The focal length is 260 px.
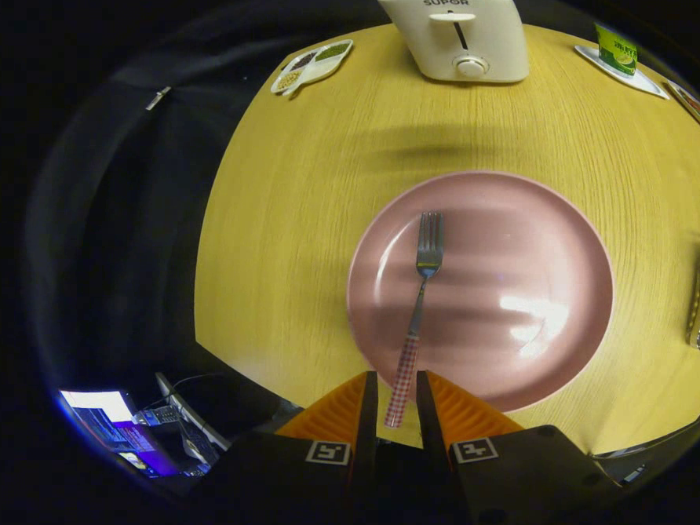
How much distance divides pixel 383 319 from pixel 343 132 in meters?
0.246

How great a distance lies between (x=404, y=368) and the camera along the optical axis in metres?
0.174

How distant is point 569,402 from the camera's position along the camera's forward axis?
0.122 m

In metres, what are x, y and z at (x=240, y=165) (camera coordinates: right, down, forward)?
(-0.191, -0.185, 0.379)

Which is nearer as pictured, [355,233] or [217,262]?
[355,233]

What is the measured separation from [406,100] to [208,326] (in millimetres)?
480

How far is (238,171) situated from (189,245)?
0.502 meters

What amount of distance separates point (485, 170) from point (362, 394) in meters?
0.186

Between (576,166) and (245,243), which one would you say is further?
(245,243)

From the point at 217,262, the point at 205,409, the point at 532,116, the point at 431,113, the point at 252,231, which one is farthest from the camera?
the point at 205,409

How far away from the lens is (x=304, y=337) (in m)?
0.273

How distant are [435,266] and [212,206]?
0.404 meters

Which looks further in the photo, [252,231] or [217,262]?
[217,262]

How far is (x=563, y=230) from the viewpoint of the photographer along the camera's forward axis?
141mm

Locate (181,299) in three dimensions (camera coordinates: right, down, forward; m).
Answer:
(-0.561, 0.124, 0.705)

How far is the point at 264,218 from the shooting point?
323mm

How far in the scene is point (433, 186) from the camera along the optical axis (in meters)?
0.186

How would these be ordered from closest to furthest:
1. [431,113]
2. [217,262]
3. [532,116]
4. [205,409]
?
[532,116] → [431,113] → [217,262] → [205,409]

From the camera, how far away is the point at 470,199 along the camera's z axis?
0.182 meters

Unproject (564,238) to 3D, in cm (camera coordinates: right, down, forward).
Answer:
(15.6, -2.4, 14.1)

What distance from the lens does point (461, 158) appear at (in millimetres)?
200

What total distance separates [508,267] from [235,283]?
338 millimetres

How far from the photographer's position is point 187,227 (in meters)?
0.722
